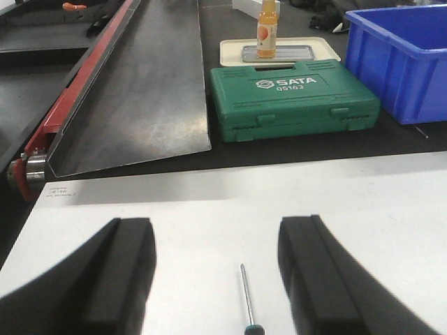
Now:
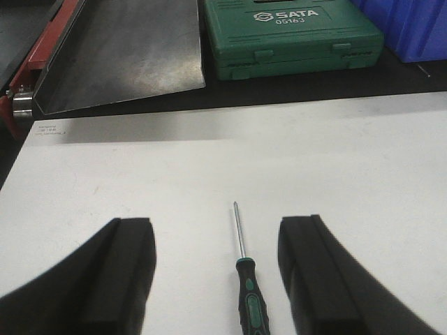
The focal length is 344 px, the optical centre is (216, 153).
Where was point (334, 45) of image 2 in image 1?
[332, 110]
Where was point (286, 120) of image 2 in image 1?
[290, 180]
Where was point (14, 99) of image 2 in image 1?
[28, 162]
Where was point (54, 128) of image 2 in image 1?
[65, 190]
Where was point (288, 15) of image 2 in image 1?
[288, 82]
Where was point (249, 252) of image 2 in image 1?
[258, 319]
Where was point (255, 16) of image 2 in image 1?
[257, 83]
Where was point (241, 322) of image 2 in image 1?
out of view
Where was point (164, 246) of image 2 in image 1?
[170, 312]
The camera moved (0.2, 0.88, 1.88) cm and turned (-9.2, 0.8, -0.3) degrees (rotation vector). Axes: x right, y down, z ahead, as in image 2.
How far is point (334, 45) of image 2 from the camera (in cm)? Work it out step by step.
Same point in image 1: (332, 110)
Lens distortion: small
With the camera's turn undone = (332, 110) rotated by (9.2, -0.8, 0.3) degrees = (331, 53)
Shift in y = 53 − 45 = 8 px, too small to triangulate
Depth ≈ 68.1 cm
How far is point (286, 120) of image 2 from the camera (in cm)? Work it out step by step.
Same point in image 1: (290, 180)
Lens distortion: small
With the camera's turn undone = (290, 180) rotated by (9.2, -0.8, 0.3) degrees = (285, 125)
Shift in y = 125 − 120 = 5 px, too small to triangulate
Depth ≈ 67.4 cm
